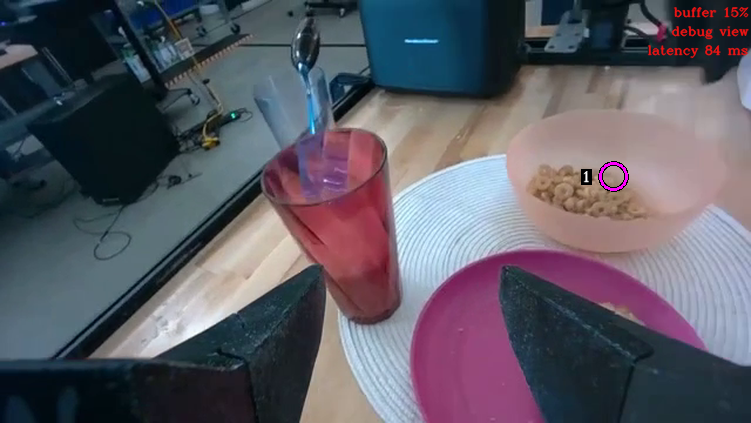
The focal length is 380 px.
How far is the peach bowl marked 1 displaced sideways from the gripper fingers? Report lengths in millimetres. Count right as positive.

240

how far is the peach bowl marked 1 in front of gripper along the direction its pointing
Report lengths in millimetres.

299

